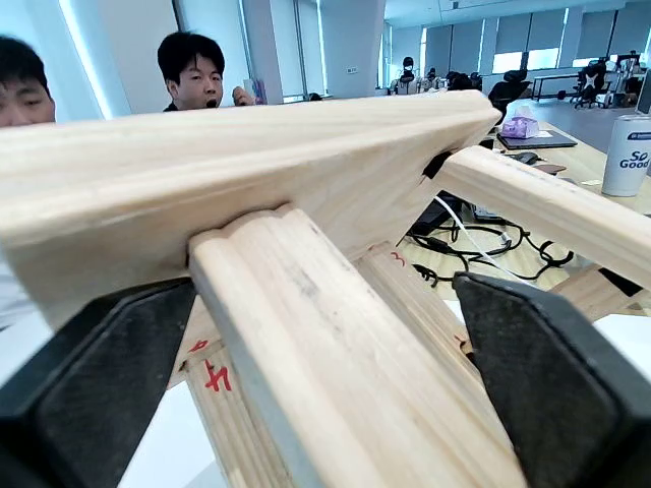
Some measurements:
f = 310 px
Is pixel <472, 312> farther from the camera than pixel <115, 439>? yes
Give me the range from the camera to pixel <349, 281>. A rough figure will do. It's 86 mm away.
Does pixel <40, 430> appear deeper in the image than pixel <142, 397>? no
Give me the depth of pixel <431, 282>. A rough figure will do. Around 437 mm.
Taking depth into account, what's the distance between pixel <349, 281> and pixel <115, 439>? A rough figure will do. Just about 62 mm.
